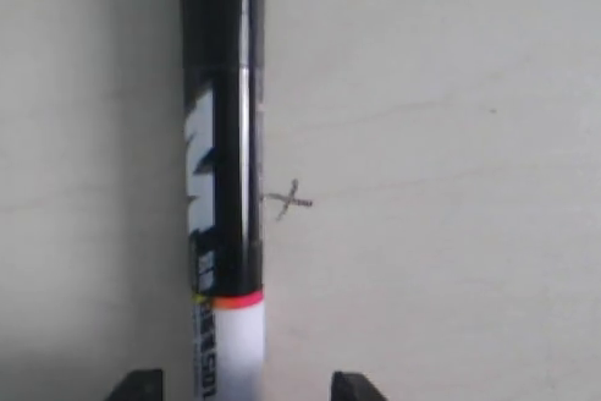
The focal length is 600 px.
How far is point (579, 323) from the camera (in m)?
0.135
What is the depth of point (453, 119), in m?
0.121
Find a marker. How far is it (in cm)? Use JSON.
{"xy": [220, 20], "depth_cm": 10.2}
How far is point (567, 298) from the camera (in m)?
0.134
